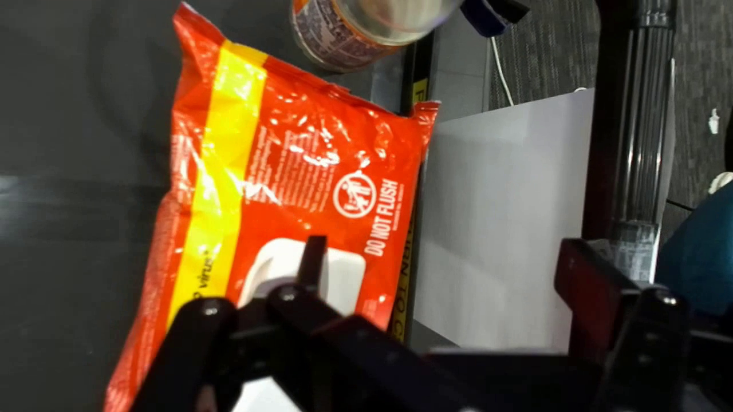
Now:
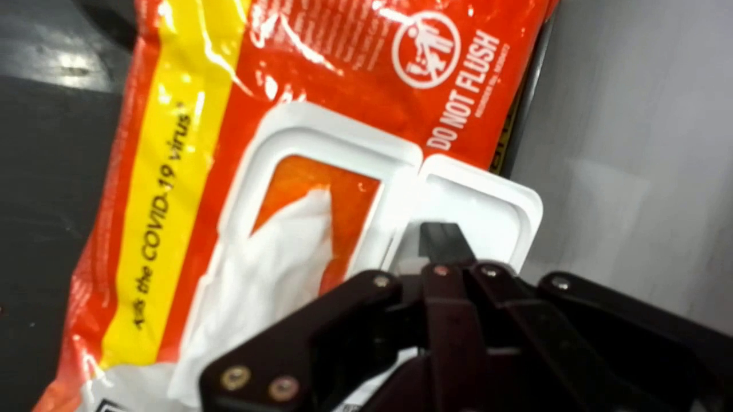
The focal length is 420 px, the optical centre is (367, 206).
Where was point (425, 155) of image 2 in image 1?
[365, 260]
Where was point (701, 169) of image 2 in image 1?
[541, 237]
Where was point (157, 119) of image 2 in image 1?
[189, 263]
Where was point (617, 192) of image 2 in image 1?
[498, 257]
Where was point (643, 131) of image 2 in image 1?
[505, 214]
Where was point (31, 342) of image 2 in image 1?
out of view
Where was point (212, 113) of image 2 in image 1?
[226, 254]
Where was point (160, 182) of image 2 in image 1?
hidden
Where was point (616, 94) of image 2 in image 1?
[484, 189]
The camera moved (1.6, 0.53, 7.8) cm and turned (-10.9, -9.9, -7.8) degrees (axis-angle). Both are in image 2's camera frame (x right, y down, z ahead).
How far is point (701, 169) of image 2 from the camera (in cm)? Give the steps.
Match in image 1: (541, 237)
Lens distortion: small
With the camera's turn undone = (541, 237) rotated by (10.9, 9.9, 7.8) degrees = (632, 187)
Disparity in x = 632 - 701 = -69 px
Pixels from centre = 632 - 367 = 265 px
Depth = (focal length · move right - pixels from centre · move ahead) / disparity = (420 · 1.6 - 265 · 7.8) / (-69) = (672 - 2067) / (-69) = -1395 / (-69) = 20.2 cm
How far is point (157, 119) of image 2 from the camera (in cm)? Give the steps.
Match in image 1: (189, 263)
Lens distortion: small
With the camera's turn undone = (189, 263) rotated by (10.9, 9.9, 7.8) degrees = (269, 163)
Disparity in x = 269 - 157 = 112 px
Pixels from centre = 269 - 367 = -98 px
Depth = (focal length · move right - pixels from centre · move ahead) / disparity = (420 · 1.6 - (-98) · 7.8) / 112 = (672 - (-764.4)) / 112 = 1436.4 / 112 = 12.8 cm
